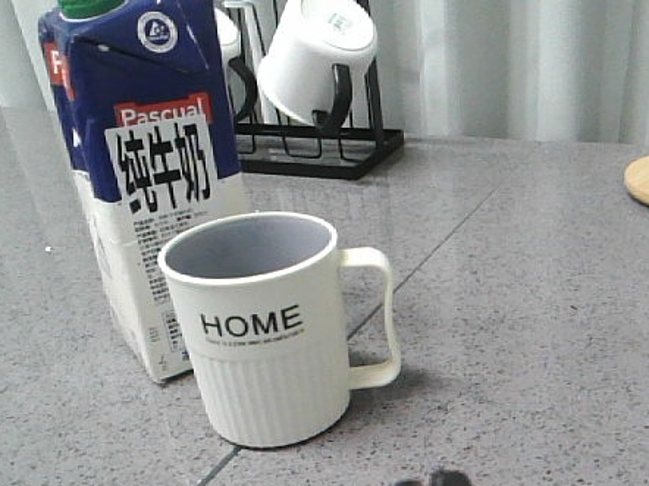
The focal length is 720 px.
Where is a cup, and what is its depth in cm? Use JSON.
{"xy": [303, 381], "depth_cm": 34.6}
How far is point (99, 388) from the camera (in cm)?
41.8
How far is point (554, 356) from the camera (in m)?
0.42
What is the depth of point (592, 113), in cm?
79.2
